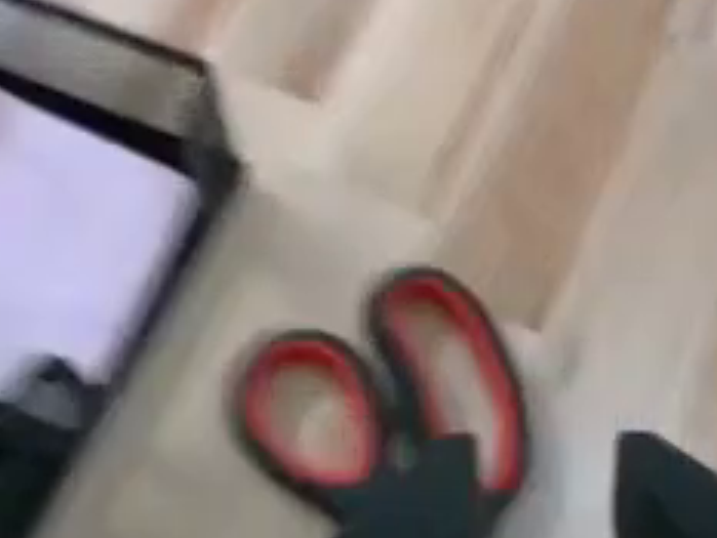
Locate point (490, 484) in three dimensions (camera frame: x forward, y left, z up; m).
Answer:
(0.260, -0.035, -0.057)

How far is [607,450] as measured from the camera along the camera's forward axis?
26.4 centimetres

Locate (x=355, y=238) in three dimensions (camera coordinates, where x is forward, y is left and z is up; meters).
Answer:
(0.296, 0.000, 0.009)

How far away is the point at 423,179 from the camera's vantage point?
304 mm

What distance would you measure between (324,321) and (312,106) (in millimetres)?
73

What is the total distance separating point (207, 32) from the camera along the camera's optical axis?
13.05 inches

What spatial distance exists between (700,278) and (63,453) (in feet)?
0.594

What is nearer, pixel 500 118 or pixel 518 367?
pixel 518 367

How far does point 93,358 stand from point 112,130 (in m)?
0.069

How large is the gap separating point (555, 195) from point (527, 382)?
2.40 inches

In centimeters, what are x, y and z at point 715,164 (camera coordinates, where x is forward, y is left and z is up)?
(30.1, -11.1, 3.3)

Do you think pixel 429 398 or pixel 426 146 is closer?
pixel 429 398

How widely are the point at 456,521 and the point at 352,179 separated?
23.0 centimetres

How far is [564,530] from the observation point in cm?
25.6

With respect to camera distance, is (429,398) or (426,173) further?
(426,173)

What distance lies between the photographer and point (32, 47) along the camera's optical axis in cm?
28.7

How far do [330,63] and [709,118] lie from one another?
122 millimetres

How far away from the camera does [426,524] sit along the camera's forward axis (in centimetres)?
7.9

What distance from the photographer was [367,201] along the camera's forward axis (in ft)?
0.990

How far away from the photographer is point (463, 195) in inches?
11.84

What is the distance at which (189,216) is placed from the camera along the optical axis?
0.922 feet
